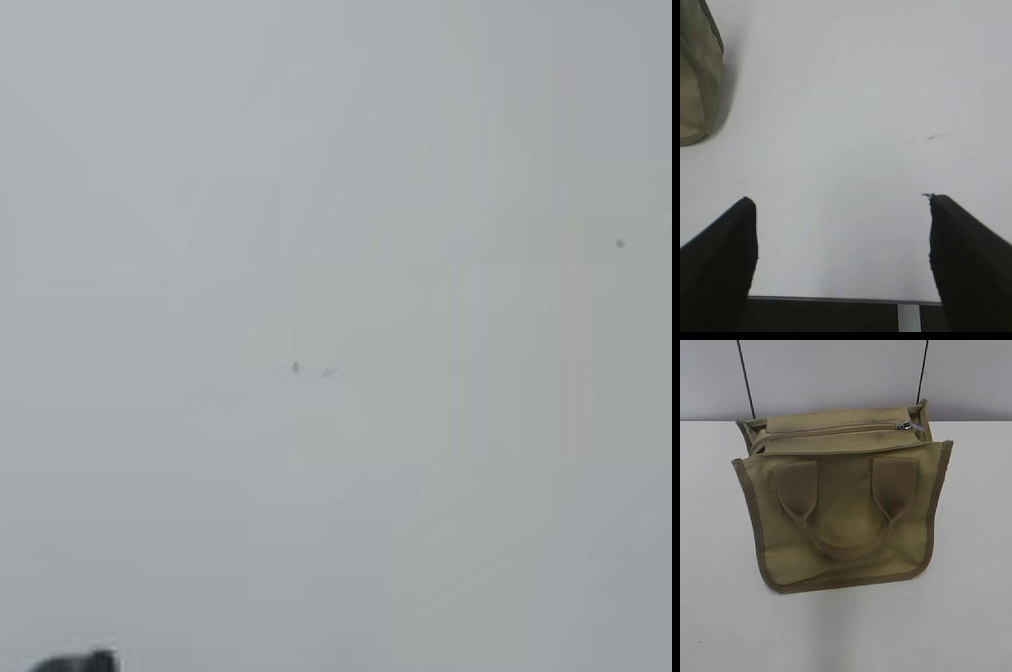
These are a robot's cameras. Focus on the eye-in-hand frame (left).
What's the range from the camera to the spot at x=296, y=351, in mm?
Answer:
Roughly 479 millimeters
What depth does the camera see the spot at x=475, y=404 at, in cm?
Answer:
Roughly 46.7 centimeters
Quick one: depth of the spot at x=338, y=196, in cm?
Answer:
Roughly 53.0 centimeters
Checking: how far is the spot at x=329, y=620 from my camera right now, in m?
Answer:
Roughly 0.413 meters
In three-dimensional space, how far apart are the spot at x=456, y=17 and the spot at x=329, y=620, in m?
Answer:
Roughly 0.284 meters
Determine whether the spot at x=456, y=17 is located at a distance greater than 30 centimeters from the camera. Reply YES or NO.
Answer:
YES
